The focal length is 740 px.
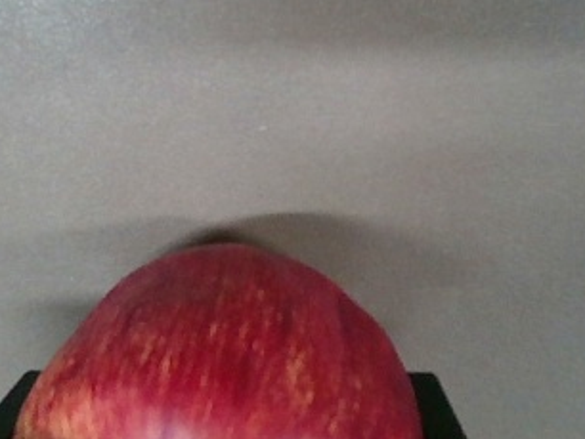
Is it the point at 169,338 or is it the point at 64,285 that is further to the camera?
the point at 64,285

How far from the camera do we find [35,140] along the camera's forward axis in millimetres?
157

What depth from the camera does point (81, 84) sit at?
15.2cm

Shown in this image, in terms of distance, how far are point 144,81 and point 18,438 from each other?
0.072 metres

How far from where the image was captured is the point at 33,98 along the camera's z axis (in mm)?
154

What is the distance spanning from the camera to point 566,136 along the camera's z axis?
0.500ft

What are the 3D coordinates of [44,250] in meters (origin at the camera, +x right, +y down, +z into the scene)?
(-0.056, 0.007, 0.166)

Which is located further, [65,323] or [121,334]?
[65,323]

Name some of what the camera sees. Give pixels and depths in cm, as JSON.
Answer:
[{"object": "apple", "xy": [213, 426], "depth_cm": 11.1}]

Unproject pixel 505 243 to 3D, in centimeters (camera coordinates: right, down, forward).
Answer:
(4.6, 0.5, 16.1)

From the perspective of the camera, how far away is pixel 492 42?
0.146m

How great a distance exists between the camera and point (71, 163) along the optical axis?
0.158 m

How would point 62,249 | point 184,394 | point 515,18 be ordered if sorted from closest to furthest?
1. point 184,394
2. point 515,18
3. point 62,249

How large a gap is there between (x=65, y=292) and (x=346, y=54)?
8.3cm

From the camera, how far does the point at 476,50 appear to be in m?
0.147

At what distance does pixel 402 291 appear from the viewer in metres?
0.166

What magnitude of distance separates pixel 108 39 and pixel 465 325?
0.326 ft
